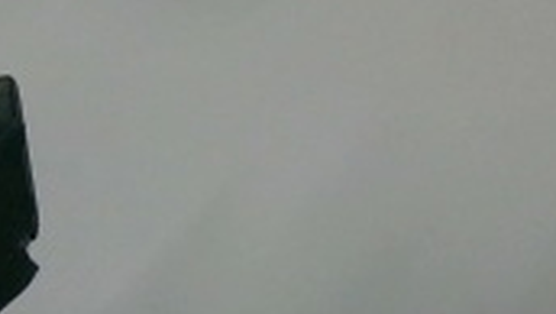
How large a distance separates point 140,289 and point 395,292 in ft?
0.203

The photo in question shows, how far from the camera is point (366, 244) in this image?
0.552 ft

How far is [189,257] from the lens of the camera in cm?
17.7

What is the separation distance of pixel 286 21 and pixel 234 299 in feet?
0.351

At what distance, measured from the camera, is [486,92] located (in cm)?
19.5

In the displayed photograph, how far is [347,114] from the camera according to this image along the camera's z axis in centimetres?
20.0

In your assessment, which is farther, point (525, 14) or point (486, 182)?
point (525, 14)

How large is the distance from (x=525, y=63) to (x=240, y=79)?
85mm

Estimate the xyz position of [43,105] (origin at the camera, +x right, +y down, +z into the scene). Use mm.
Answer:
(-76, -17, 231)

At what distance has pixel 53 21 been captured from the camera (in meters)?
0.265

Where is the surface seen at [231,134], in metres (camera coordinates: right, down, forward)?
(-0.013, -0.007, 0.204)

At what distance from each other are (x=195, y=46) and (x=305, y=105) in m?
0.051

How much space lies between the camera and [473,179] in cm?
17.5

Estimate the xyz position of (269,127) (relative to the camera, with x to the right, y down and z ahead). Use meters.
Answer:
(-0.002, -0.008, 0.202)

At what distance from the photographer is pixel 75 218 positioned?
193 mm

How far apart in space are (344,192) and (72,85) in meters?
0.105

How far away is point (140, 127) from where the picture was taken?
8.39 inches

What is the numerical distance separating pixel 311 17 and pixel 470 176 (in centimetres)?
8.6

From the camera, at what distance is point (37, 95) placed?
0.772 feet
